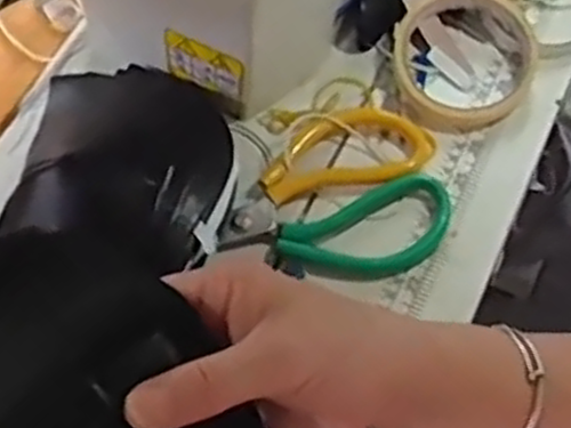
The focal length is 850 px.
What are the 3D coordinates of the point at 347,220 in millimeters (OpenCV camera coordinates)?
(37, 4, 501)

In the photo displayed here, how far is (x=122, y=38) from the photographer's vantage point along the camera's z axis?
20.15 inches

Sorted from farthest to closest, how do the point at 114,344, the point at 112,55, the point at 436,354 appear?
the point at 112,55, the point at 436,354, the point at 114,344

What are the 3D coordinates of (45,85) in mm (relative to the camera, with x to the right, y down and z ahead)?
(-140, -75, 515)

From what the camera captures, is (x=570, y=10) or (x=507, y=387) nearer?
(x=507, y=387)

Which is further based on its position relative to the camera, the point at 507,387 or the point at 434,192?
the point at 434,192

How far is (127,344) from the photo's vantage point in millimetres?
312

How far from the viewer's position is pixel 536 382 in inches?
14.08

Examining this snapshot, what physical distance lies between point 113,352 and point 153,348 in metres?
0.014

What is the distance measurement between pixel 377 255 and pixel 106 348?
0.225 m

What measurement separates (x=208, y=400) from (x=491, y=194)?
0.306 metres

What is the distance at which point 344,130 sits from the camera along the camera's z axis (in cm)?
52.4

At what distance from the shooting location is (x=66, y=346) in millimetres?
305

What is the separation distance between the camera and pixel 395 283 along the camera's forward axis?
1.571ft

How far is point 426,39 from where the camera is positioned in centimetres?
54.6

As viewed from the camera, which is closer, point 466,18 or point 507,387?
point 507,387

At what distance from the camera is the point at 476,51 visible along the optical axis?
21.61 inches

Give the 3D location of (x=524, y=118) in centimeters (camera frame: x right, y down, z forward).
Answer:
(15.1, -6.0, 53.2)

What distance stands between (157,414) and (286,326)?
58mm

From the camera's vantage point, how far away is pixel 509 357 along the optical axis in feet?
1.193

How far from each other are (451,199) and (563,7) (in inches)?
6.55

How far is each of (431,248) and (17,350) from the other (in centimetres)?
25.7

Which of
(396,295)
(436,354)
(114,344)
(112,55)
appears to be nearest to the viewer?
(114,344)
